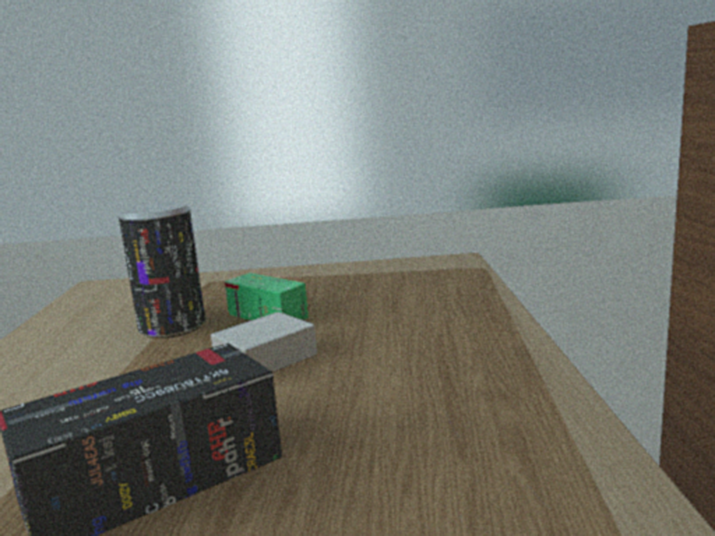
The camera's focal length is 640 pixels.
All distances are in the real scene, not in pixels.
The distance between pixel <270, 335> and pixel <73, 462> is 219 millimetres.
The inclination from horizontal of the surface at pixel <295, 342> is 90 degrees.
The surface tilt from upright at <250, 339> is 88 degrees.
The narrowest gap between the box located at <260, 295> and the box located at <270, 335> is 27 millimetres.
